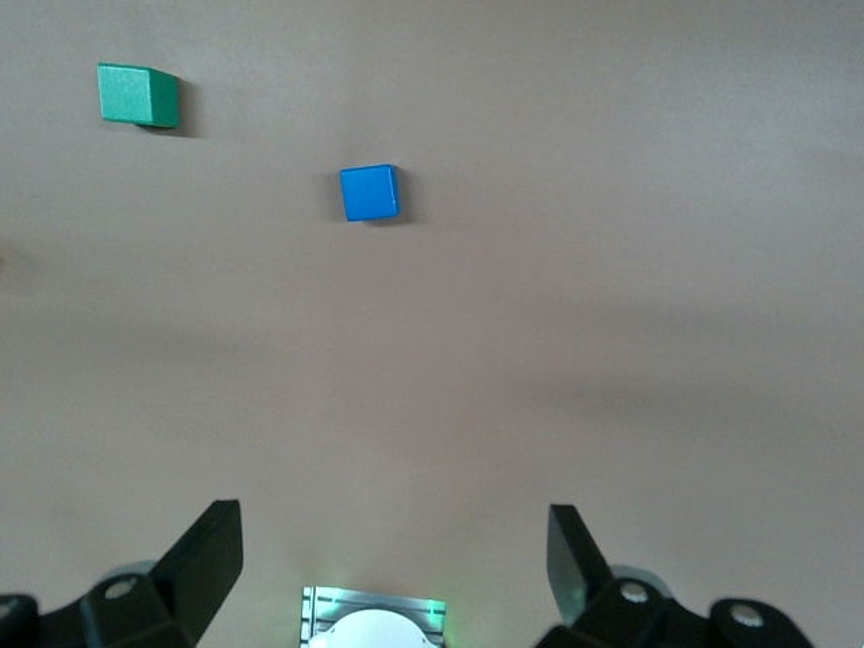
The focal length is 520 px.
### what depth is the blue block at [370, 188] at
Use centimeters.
~50.5 cm.

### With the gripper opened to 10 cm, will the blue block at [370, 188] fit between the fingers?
Yes.

